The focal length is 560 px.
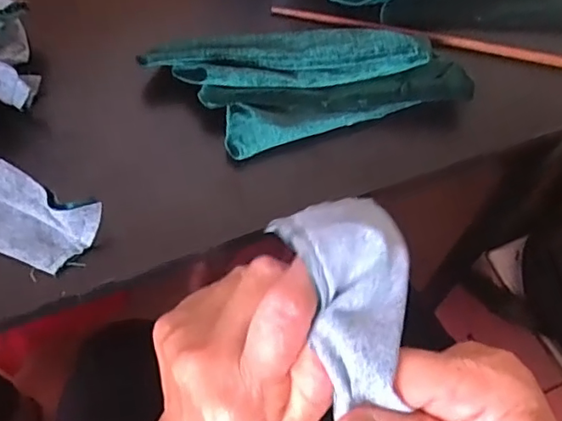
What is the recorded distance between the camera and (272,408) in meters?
0.221

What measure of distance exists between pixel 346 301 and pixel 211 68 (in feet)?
0.638

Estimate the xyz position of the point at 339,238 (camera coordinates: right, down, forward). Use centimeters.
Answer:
(2.5, 1.2, 23.8)

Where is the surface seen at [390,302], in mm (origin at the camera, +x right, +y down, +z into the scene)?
(45, 38, 229)

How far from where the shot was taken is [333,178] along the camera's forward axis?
1.173 feet

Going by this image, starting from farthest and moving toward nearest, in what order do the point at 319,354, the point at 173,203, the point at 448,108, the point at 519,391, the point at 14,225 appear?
the point at 448,108
the point at 173,203
the point at 14,225
the point at 319,354
the point at 519,391

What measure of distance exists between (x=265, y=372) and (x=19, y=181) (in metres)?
0.187

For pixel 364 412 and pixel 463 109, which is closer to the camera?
pixel 364 412

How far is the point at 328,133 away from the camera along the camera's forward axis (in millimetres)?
368

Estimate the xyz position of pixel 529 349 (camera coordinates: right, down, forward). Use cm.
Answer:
(27.3, 15.3, 61.4)

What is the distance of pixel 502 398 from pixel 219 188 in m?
0.211

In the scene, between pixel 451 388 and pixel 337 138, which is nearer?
pixel 451 388

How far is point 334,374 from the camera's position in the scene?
0.718ft

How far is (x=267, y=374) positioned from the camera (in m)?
0.219

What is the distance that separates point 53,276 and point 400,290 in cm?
18.8

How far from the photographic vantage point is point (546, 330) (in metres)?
0.608

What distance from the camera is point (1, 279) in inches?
12.01

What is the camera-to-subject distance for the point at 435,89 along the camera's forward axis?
37.6 cm

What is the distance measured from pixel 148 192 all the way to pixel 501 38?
293mm

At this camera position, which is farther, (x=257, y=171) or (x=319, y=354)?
(x=257, y=171)

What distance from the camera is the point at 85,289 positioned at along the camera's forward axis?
0.998 ft

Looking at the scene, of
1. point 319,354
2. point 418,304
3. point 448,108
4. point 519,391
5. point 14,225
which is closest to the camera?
point 519,391
